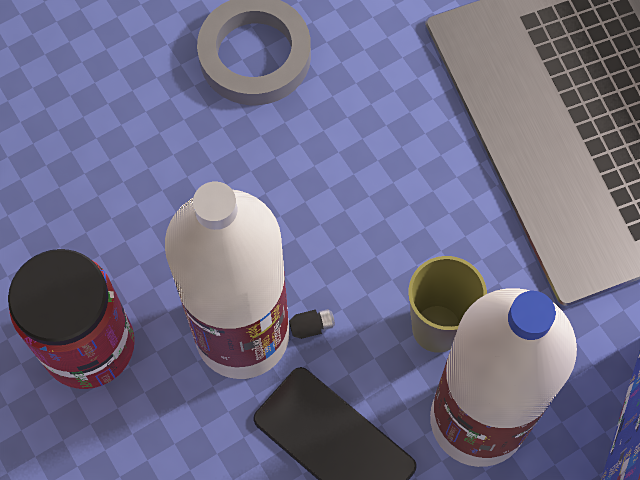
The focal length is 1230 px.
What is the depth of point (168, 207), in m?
1.188
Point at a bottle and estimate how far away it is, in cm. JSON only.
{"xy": [230, 279], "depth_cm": 89.8}
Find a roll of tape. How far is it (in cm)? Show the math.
Location: (260, 85)
Endpoints: (198, 52), (310, 52)
Size in pixels = 310 - 198 = 112 px
Actual size ≈ 11.2 cm
Depth = focal length * actual size / size in pixels = 1230 * 11.2 / 112 = 123.0 cm
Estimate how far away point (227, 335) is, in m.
0.998
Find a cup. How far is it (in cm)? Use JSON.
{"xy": [442, 300], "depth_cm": 113.4}
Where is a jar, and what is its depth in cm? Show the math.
Location: (71, 318)
Endpoints: (25, 342), (117, 296)
Size in pixels = sqrt((117 - 25)^2 + (342 - 296)^2) = 103 px
Actual size ≈ 8.3 cm
Depth = focal length * actual size / size in pixels = 1230 * 8.3 / 103 = 99.1 cm
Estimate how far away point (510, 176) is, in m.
1.185
